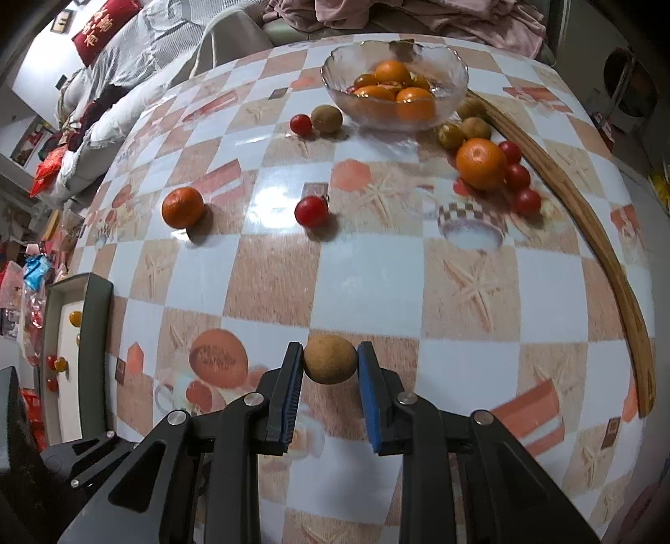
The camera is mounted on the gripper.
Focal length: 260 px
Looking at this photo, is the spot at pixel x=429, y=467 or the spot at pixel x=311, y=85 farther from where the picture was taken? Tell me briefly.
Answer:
It would be the spot at pixel x=311, y=85.
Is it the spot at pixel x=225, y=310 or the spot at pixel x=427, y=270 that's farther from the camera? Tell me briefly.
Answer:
The spot at pixel x=225, y=310 is the farther one.
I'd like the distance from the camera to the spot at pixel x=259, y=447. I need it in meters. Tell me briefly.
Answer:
Around 0.064 m.
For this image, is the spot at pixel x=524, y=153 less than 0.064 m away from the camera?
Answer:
No
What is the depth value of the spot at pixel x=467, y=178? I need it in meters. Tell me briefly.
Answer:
Depth: 0.145 m.
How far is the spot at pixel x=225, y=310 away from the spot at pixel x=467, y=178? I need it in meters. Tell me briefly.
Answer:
They're about 0.191 m apart.
